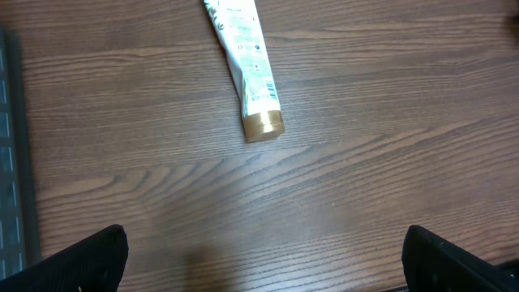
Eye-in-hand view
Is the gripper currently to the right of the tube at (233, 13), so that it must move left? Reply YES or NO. YES
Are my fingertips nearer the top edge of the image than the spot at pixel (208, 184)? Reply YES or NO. NO
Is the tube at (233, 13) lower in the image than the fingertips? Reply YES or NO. NO
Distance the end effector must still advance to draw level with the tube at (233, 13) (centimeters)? 30.0
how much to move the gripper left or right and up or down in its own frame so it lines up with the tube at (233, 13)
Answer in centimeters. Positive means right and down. -3.5, -7.8
